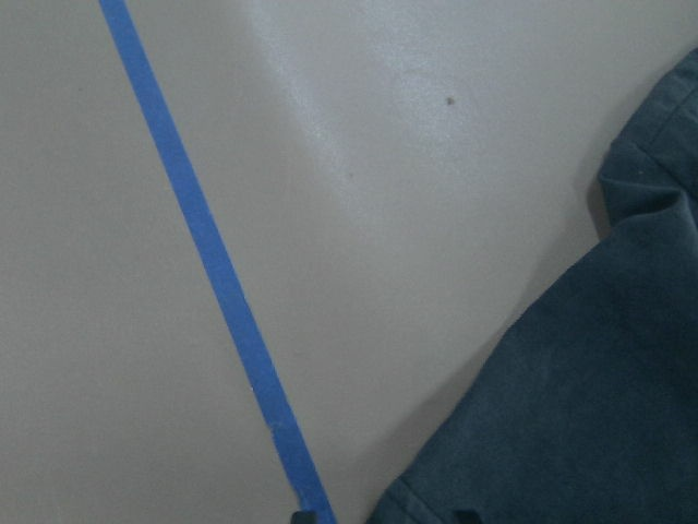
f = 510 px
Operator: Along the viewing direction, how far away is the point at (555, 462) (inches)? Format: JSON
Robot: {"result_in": 7.5}
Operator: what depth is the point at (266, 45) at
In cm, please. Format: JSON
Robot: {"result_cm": 22.2}
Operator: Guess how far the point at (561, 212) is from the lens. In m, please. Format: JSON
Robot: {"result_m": 0.222}
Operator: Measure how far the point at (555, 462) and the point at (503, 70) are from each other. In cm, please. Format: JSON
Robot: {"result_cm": 17.2}
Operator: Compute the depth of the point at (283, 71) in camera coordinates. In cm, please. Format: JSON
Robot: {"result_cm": 22.0}
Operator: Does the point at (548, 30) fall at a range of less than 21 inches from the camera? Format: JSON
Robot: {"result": true}
